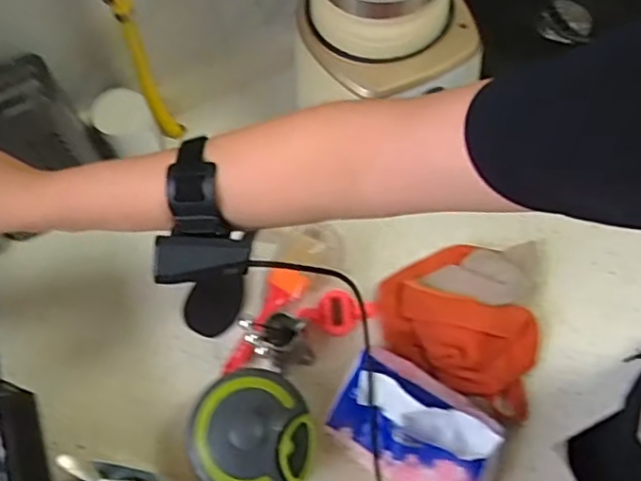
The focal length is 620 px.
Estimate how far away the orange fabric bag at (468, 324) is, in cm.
67.9
